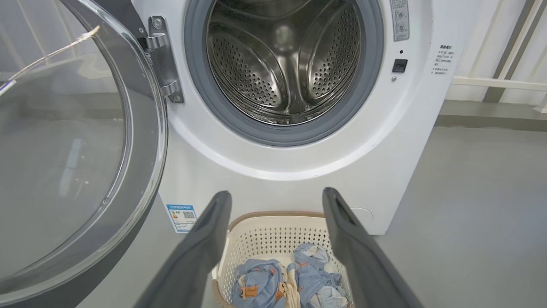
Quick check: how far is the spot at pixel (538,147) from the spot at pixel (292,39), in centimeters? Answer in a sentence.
A string stretched from the spot at pixel (538,147) to the spot at pixel (292,39) would measure 128.6 cm.
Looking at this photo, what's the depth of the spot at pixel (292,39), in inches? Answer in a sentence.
The distance from the camera to the spot at pixel (292,39) is 25.6 in.
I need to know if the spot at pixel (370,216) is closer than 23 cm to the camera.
No
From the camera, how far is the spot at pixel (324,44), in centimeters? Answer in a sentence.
The z-distance from the camera to the spot at pixel (324,44) is 65.0 cm.
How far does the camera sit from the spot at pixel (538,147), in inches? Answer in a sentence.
The spot at pixel (538,147) is at a depth of 39.0 in.
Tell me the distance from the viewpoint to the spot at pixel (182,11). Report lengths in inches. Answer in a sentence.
The spot at pixel (182,11) is at a depth of 13.5 in.
